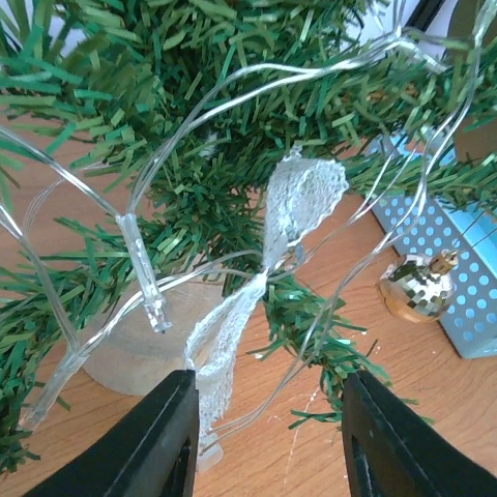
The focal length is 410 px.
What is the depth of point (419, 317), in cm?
20.9
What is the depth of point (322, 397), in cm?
30.2
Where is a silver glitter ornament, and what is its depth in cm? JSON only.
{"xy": [417, 289], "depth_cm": 20.4}
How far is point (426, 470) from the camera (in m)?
0.056
